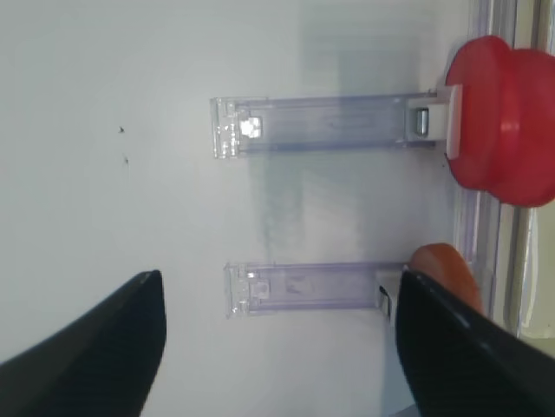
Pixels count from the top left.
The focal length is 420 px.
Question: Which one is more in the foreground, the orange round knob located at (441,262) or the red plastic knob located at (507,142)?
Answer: the red plastic knob

